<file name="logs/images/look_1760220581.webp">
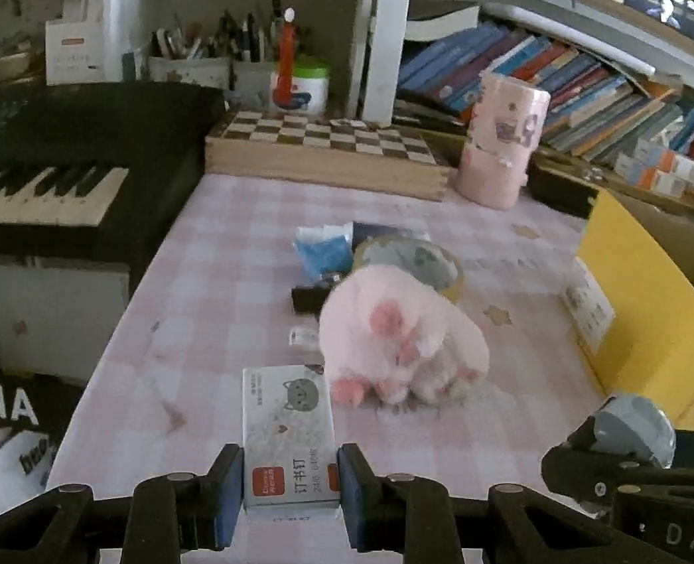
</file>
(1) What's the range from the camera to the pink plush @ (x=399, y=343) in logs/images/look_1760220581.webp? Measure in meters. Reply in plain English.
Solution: 0.272 m from the camera.
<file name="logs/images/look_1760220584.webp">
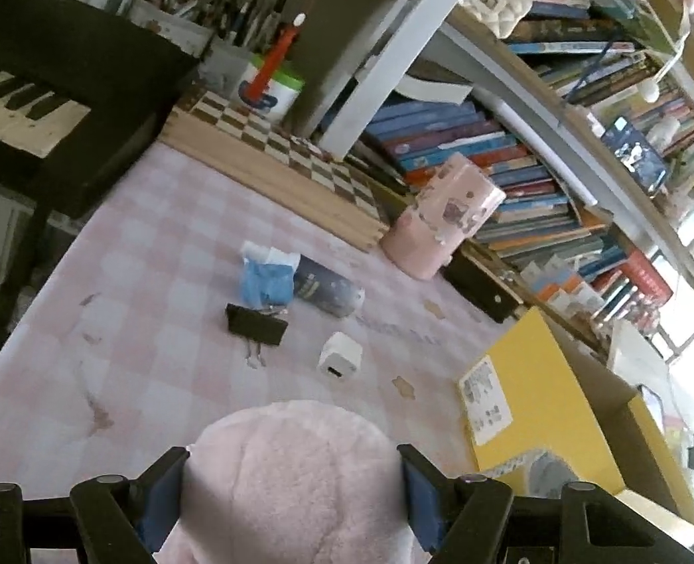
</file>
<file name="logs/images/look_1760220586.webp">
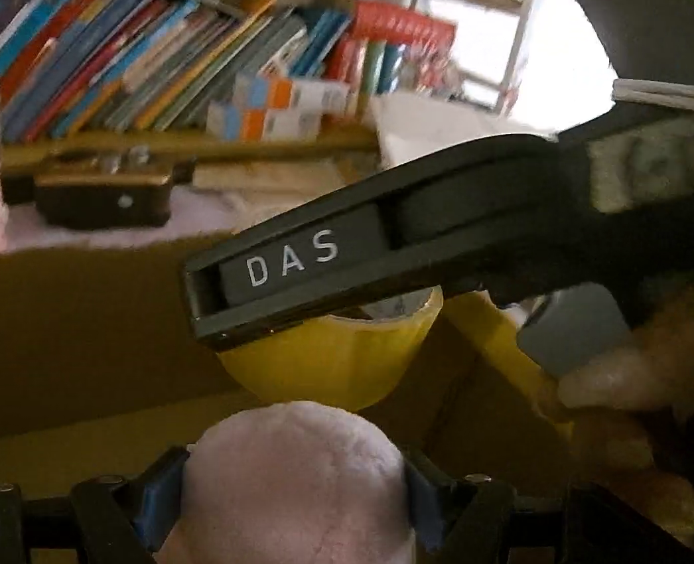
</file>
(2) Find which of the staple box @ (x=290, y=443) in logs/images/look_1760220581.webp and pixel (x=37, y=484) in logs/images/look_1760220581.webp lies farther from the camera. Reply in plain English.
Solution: Pixel (x=37, y=484) in logs/images/look_1760220581.webp is the more distant one.
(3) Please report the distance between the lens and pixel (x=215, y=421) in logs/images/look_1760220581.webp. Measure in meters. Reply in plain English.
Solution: Pixel (x=215, y=421) in logs/images/look_1760220581.webp sits about 0.270 m away.
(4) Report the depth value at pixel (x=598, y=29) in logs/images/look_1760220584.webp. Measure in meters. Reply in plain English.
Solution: About 0.651 m from the camera.
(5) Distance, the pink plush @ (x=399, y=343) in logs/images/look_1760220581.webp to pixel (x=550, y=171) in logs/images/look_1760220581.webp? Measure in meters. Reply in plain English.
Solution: Roughly 0.480 m.
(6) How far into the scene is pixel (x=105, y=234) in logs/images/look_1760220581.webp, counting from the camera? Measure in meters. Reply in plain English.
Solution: 0.417 m.
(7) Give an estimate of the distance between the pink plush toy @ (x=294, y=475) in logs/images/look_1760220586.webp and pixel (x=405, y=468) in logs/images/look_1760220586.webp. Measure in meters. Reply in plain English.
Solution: ~0.030 m
